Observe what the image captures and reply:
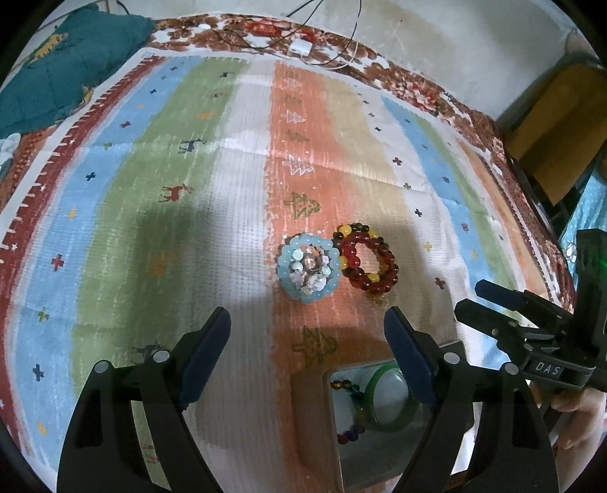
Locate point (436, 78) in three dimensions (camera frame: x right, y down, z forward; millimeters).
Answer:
(604, -808, 745)

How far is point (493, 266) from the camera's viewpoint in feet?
1.184

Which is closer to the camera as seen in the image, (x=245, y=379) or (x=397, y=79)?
(x=245, y=379)

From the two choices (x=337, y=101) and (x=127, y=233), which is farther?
(x=337, y=101)

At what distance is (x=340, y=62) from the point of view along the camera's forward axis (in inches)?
22.46

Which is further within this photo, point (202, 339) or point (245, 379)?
point (245, 379)

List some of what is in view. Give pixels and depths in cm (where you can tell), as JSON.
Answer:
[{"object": "square tray", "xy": [330, 417], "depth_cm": 10.6}, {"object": "green bangle", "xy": [391, 404]}, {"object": "red-and-yellow beaded coil", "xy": [366, 260], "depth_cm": 25.4}, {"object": "striped woven cloth", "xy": [235, 159], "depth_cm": 25.9}]

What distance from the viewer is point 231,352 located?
0.537ft

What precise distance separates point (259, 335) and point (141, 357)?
101mm

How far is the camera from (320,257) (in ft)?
0.770

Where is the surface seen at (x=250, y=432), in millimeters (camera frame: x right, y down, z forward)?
(-44, 139, 136)

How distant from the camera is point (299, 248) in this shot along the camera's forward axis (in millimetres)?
231

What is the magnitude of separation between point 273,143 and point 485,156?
998 millimetres

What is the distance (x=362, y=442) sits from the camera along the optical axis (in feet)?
0.507

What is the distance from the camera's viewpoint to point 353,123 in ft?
1.328

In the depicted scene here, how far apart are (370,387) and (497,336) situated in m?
0.120

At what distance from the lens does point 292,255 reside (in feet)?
0.736

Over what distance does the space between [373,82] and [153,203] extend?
738 mm
